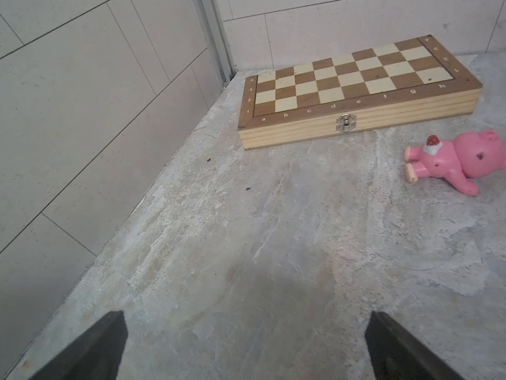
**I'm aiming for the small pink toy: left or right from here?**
Right.

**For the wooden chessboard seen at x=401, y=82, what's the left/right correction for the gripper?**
169 mm to the right.

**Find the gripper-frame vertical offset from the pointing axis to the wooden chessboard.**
51 mm up.

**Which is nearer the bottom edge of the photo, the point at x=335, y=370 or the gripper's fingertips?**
The point at x=335, y=370.

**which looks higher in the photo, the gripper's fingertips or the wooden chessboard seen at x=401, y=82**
The wooden chessboard seen at x=401, y=82.

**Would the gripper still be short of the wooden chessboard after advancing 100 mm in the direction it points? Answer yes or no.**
Yes.

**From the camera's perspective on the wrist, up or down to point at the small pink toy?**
Up.

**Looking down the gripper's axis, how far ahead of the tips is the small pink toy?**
About 115 mm.

